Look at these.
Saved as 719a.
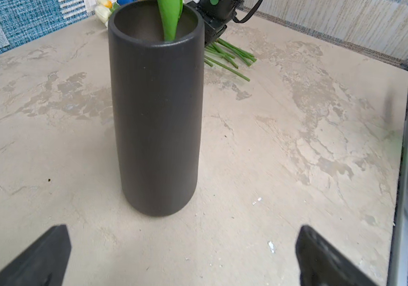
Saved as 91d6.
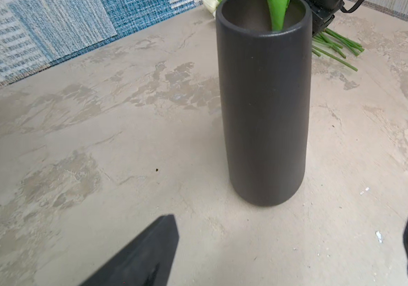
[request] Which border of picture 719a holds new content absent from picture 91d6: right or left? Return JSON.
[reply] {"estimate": "right"}
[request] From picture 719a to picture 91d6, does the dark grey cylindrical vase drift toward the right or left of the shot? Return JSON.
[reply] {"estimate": "right"}
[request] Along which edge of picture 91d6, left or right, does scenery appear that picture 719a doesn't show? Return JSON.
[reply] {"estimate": "left"}
